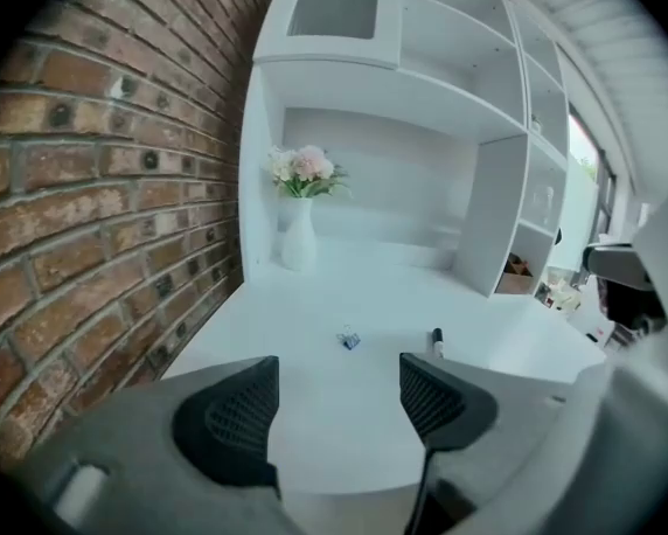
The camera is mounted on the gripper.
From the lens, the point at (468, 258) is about 54.0 cm away.
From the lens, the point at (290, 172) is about 36.4 cm away.
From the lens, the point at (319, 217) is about 66.8 cm away.
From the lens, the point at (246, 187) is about 34.0 cm away.
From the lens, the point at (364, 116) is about 52.4 cm away.
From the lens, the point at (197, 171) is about 33.2 cm away.
